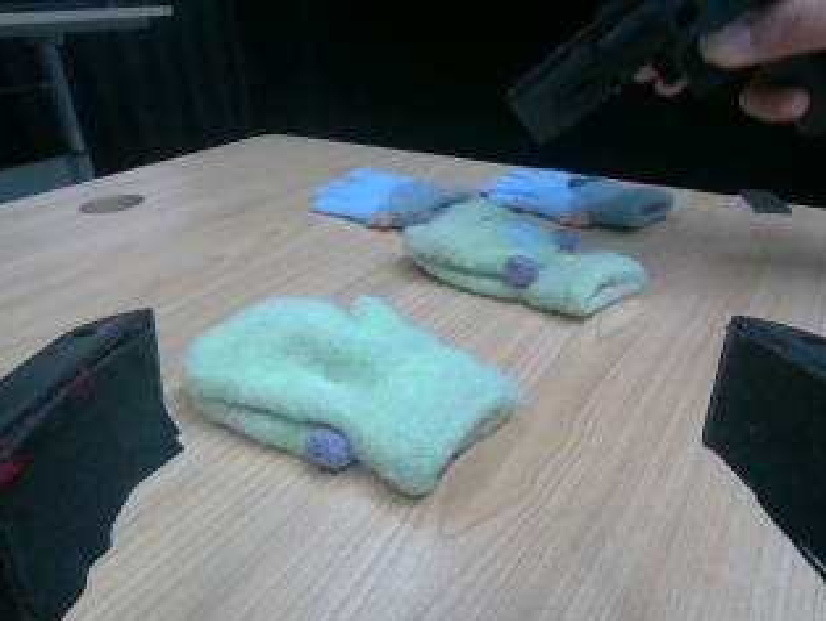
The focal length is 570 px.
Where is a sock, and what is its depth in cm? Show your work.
Position in the image: (580, 201)
Edges: (486, 184), (662, 215)
Apparent size = √((662 − 486)² + (215 − 184)²) = 179 px
Actual size ≈ 12.5 cm
Depth = focal length × actual size / apparent size = 570 × 12.5 / 179 = 39.8 cm
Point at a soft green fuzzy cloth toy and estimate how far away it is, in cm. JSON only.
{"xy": [324, 377], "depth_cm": 20.6}
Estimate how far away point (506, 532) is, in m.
0.16
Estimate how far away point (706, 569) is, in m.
0.15
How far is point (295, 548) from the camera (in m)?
0.16
